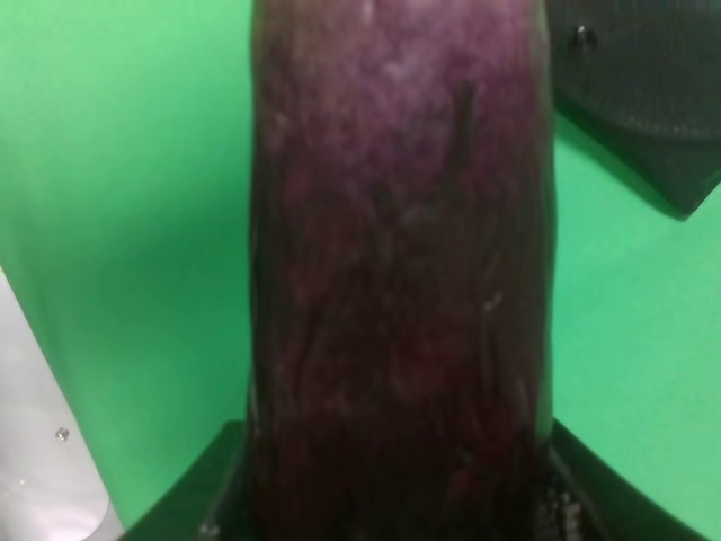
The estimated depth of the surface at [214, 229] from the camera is 292 mm.
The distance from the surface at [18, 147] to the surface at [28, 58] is 36 mm.
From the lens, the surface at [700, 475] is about 308 mm away.
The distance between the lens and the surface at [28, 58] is 280 mm.
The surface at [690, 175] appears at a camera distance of 273 mm.
